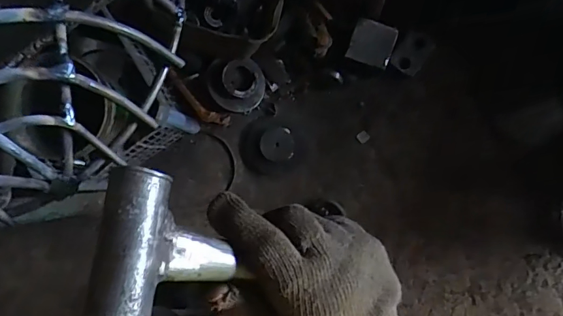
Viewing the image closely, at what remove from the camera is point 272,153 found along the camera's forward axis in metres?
1.126

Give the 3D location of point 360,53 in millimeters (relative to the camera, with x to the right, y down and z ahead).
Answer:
(177, -233, 1034)

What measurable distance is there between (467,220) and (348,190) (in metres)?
0.294

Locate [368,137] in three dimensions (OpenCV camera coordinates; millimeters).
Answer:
(216, -51, 1147)

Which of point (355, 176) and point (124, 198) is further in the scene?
point (355, 176)

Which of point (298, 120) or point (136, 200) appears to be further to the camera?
point (298, 120)

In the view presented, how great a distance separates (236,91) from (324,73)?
8.44 inches

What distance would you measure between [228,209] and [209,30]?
761 mm

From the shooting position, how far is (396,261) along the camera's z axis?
3.649ft

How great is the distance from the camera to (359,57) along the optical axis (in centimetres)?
103.6

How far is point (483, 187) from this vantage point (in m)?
1.112

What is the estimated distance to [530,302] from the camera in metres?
1.101

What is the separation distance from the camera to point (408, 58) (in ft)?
3.576

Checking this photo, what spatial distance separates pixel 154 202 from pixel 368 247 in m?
0.137

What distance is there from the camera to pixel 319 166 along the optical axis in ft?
3.765

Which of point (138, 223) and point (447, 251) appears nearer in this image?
point (138, 223)

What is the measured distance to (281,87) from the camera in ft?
3.647

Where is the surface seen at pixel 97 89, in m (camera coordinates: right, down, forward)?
(-0.084, -0.031, 0.211)

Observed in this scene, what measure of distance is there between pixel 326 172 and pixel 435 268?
35.1 centimetres

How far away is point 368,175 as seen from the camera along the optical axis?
1.157 metres

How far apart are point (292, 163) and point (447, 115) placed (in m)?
0.386
